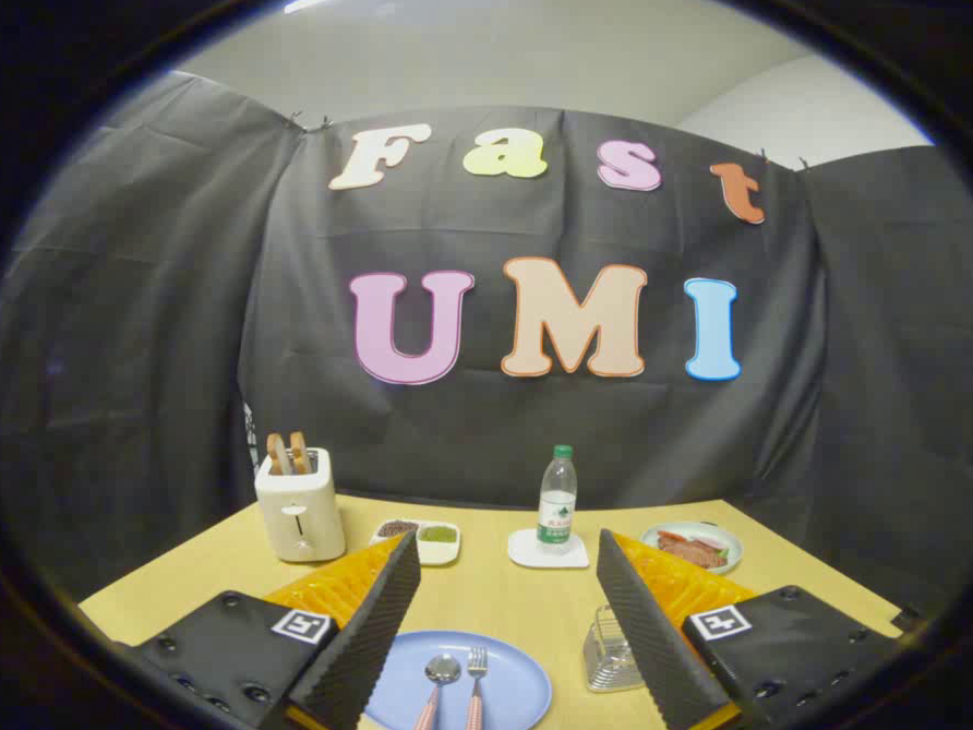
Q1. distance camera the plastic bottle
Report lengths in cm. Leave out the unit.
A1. 57.4

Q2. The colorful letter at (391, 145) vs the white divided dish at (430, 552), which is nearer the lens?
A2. white divided dish

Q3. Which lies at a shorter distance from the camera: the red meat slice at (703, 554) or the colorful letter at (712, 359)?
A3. red meat slice

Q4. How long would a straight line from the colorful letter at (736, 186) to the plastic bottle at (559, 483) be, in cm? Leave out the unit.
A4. 122.8

